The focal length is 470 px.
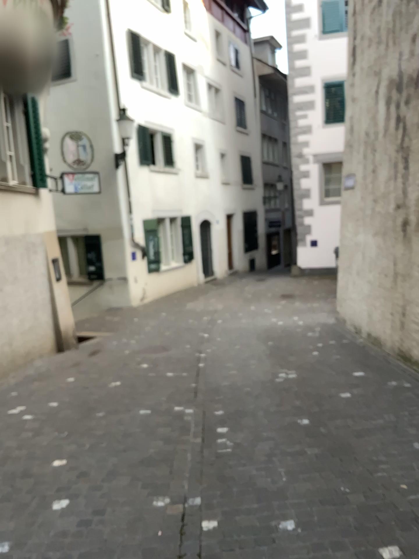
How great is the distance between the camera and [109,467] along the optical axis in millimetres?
3311

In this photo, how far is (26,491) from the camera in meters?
2.99

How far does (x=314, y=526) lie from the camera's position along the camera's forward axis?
7.89 ft

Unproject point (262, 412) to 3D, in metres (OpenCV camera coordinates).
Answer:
(0.49, 1.27, 4.28)

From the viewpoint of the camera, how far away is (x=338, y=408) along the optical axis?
13.8 ft

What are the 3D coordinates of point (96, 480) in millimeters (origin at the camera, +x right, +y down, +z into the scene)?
(-745, 1369, 3111)

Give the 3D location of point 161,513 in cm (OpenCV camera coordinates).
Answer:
(-27, 136, 267)

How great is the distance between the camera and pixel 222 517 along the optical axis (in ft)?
8.45

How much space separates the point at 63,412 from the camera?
459cm

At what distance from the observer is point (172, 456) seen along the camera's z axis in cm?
346

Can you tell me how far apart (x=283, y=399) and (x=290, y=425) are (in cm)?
70

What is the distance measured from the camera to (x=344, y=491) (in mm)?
2738

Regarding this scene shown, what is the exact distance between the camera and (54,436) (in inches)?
156

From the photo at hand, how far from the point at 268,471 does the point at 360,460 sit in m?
0.62
